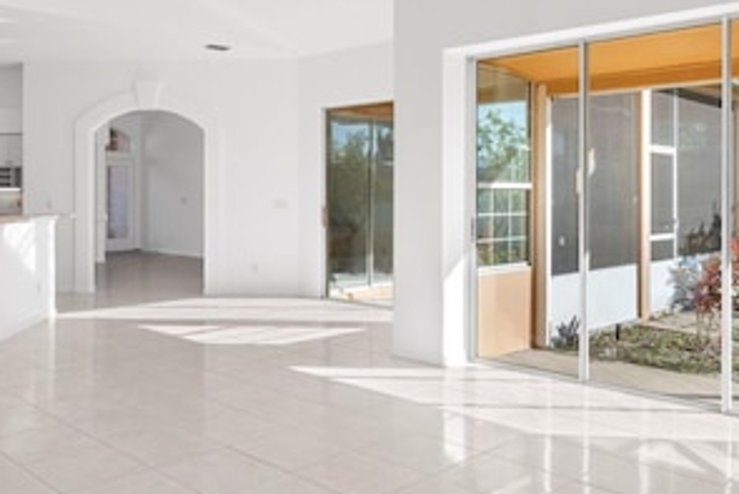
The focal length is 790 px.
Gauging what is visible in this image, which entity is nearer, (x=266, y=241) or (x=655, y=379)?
(x=655, y=379)

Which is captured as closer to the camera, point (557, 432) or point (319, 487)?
point (319, 487)

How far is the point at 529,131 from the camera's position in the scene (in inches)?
238

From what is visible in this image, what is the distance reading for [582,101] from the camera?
18.3 ft

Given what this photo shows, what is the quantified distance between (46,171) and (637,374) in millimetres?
7239

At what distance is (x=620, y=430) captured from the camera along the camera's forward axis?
461 centimetres

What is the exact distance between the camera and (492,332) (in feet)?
20.4

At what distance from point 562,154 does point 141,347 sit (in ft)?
11.9

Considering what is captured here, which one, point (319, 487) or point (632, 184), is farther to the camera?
point (632, 184)

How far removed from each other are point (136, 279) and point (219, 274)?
5.99ft

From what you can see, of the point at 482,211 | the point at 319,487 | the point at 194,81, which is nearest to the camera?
the point at 319,487

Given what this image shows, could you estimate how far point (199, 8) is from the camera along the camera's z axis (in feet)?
26.4

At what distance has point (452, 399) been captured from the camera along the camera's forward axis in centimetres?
508

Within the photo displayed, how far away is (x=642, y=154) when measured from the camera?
5.55 meters

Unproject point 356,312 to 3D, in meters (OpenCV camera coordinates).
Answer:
(-0.18, 0.70, 8.77)

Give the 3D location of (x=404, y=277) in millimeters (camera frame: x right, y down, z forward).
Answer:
(238, 219, 6134)

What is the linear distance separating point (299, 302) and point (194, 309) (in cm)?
141

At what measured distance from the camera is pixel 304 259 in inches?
392

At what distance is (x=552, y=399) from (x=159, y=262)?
971cm

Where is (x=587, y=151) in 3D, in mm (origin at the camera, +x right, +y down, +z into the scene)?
(1457, -665, 5645)

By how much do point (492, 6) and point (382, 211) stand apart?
4711 millimetres

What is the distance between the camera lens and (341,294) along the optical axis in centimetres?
995

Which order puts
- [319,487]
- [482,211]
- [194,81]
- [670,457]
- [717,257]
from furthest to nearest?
[194,81] > [482,211] > [717,257] > [670,457] > [319,487]
